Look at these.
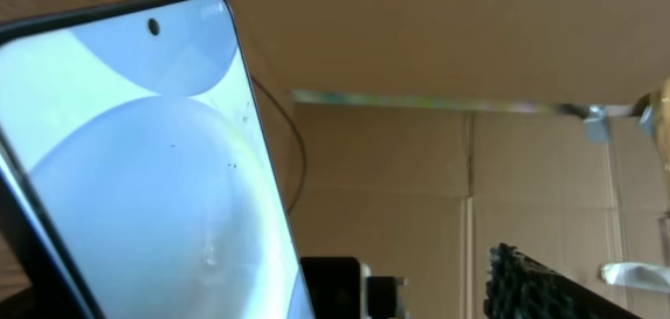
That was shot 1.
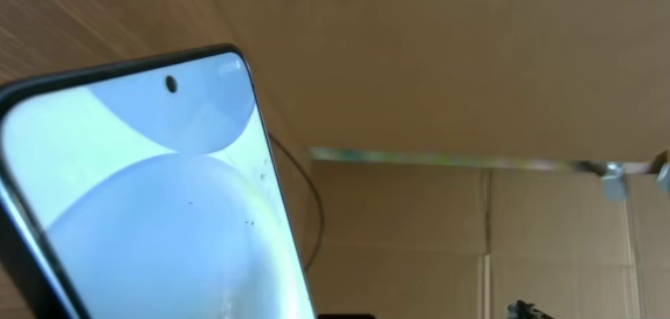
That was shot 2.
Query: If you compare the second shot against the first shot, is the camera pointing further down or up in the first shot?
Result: down
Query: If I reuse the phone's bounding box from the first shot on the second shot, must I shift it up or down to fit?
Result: down
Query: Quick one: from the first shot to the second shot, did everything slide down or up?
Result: down
